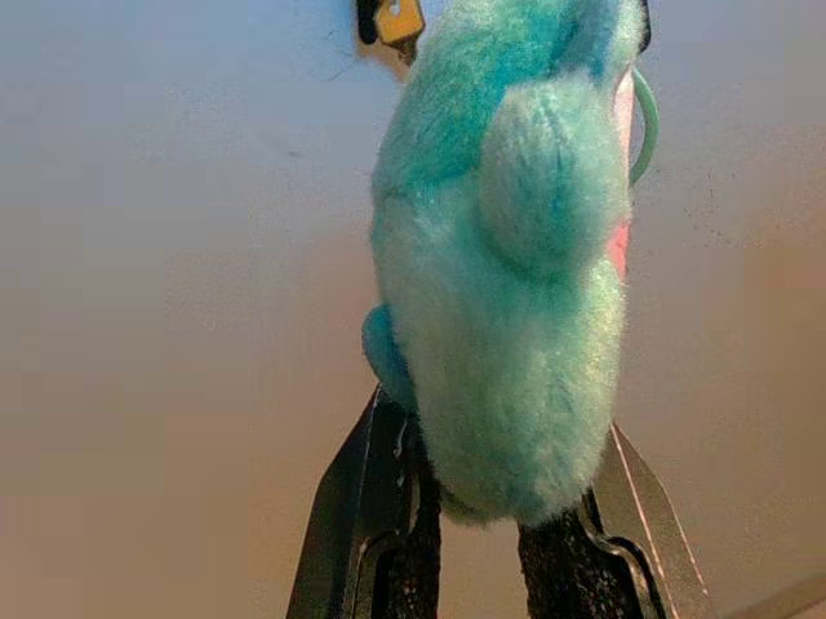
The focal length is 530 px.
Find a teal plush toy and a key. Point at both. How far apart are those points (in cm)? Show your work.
Teal plush toy: at (500, 179), depth ≈ 5.8 cm
Key: at (400, 18), depth ≈ 24.5 cm
Offset in the image plane ≈ 12.3 cm
Depth offset = 24.5 - 5.8 = 18.7 cm
Total distance = √(offset in the image plane² + depth offset²) = √(12.3² + 18.7²) = 22.4 cm
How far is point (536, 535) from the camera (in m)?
0.073
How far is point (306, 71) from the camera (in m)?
0.251
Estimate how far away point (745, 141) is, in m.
0.319
